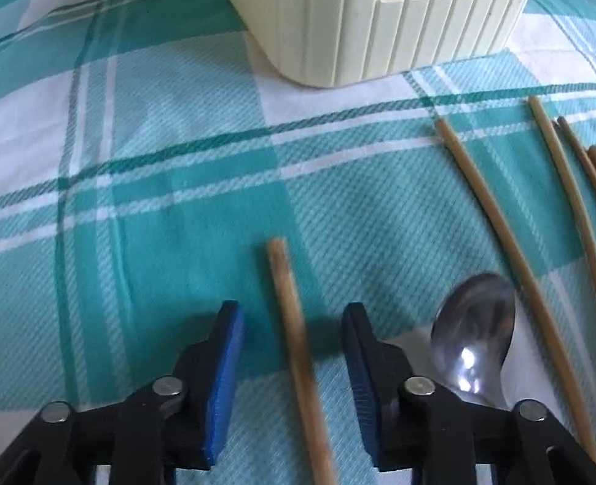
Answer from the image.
The segment joining the surface at column 442, row 119 and the surface at column 473, row 237 has a length of 58 mm.
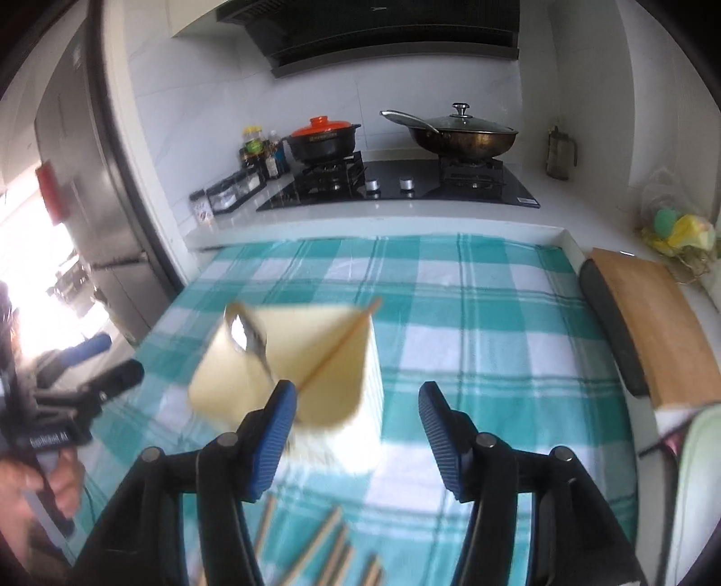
The segment joining the surface at column 415, row 177 and the surface at column 193, row 197 has a length of 662 mm.
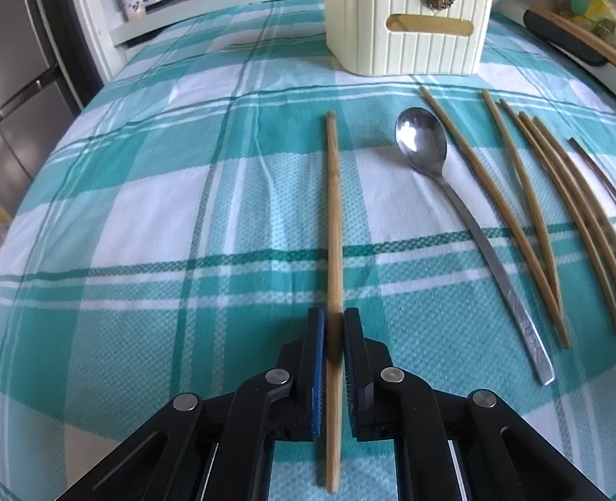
The segment joining the surface at column 331, row 78 and the surface at column 326, row 379 has a length of 254 mm.
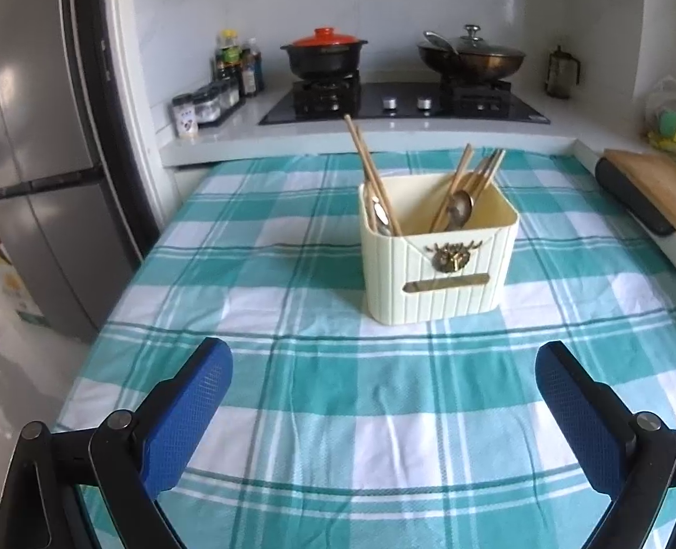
The segment joining the surface at column 122, row 285 and the surface at column 100, row 367 has a length of 781 mm.
